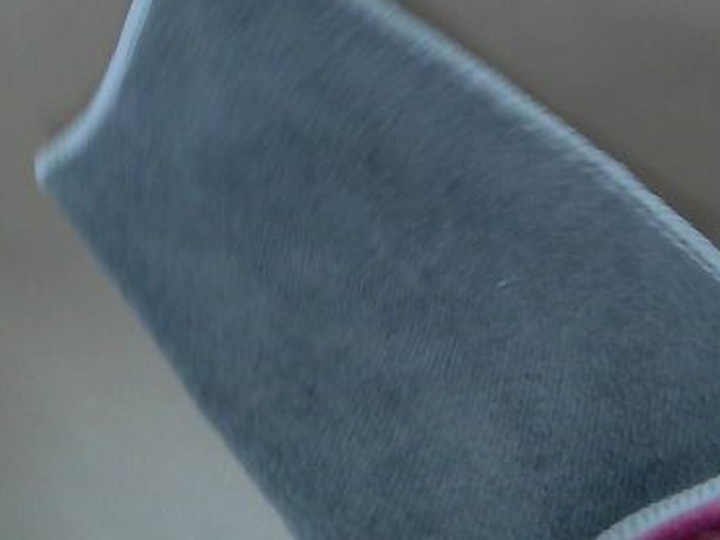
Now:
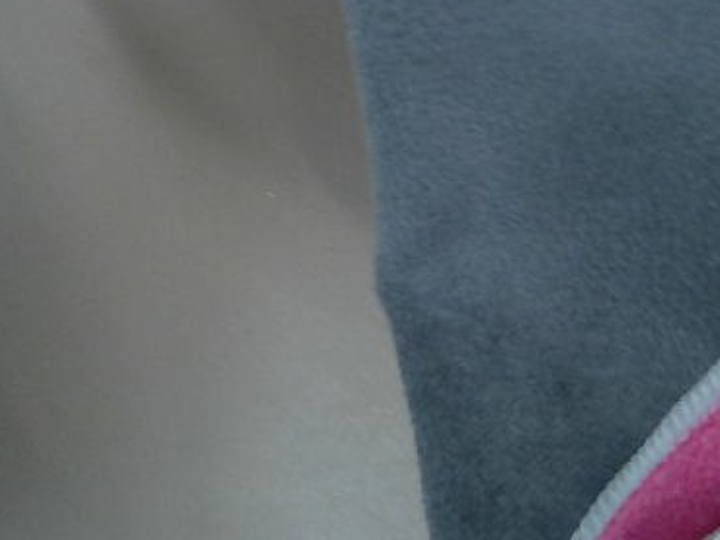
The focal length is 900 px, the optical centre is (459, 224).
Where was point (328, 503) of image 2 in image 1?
[91, 507]
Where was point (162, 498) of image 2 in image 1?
out of view
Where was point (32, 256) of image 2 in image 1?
out of view
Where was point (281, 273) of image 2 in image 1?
[31, 329]
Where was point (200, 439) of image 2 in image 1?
out of view
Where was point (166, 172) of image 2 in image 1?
out of view
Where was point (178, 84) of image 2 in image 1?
out of view
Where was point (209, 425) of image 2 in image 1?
out of view
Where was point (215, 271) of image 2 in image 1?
out of view
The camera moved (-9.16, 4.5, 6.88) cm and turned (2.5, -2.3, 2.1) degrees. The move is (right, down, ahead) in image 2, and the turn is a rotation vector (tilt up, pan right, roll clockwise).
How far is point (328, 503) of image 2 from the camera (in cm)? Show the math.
In image 1: (91, 507)
Lens distortion: small
With the camera's turn undone = (91, 507) rotated by (-2.5, 2.3, -2.1) degrees = (139, 559)
Shift in x = 139 − 328 = -189 px
Pixels from centre = 139 − 459 = -320 px
Depth = (focal length × move right − pixels from centre × move ahead) / shift = (900 × (-9.16) − (-320) × 6.88) / (-189) = (-8244 − (-2201.6)) / (-189) = -6042.4 / (-189) = 32.0 cm
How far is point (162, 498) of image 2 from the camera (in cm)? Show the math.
In image 1: out of view, so can't triangulate
Depth ≈ 35.0 cm
